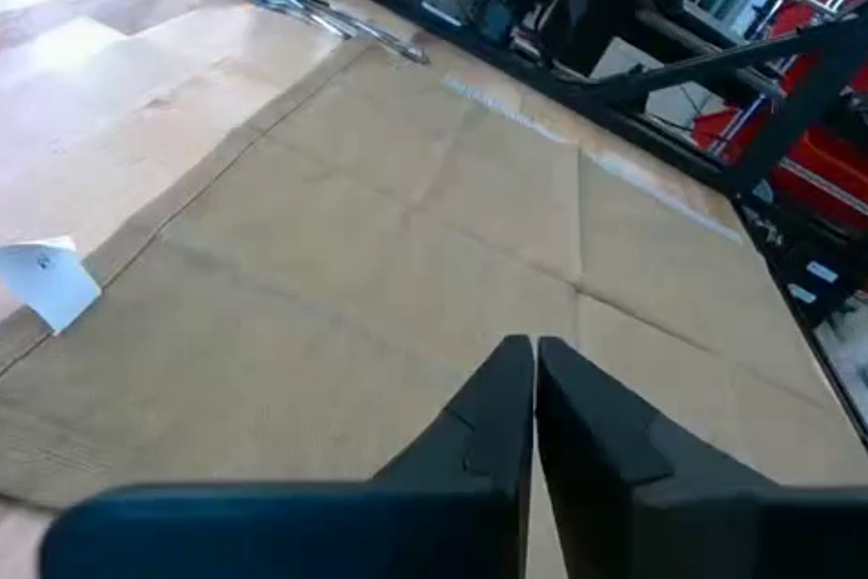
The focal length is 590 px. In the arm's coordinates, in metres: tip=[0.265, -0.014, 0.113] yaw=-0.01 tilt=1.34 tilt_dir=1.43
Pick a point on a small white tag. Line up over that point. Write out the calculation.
Small white tag: pixel (50, 275)
Spot straight below the gripper: below the image
Offset right in the image ~ -0.120 m
Offset up in the image ~ 0.081 m
Image right, in the arm's axes = (cos(yaw), sin(yaw)) = (cos(-0.01), sin(-0.01)) = (1.000, -0.010)
Image up, in the arm's axes = (-sin(yaw), cos(yaw)) = (0.010, 1.000)
Move = offset right * image right + offset up * image up = -0.120 * (1.000, -0.010) + 0.081 * (0.010, 1.000) = (-0.119, 0.082) m
New position = tip + move = (0.265, -0.014) + (-0.119, 0.082) = (0.146, 0.068) m
Length of the move = sqrt((-0.119)**2 + 0.082**2) = 0.145 m
Already lined up (within 0.02 m)? 0.145 >= 0.02, so no
